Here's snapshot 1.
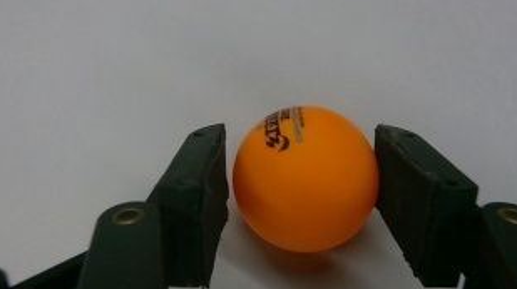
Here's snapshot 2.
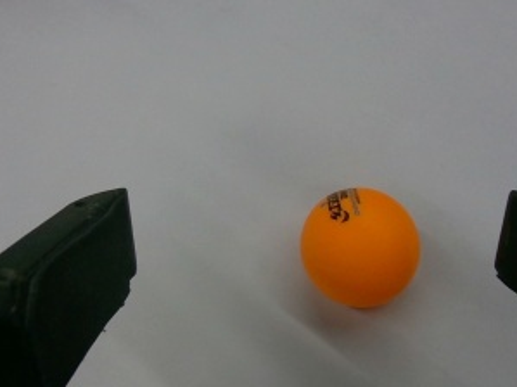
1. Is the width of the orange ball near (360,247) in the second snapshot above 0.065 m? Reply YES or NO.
NO.
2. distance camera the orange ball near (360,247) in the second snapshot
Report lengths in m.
0.112
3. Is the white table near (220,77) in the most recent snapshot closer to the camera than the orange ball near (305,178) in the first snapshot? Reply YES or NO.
NO.
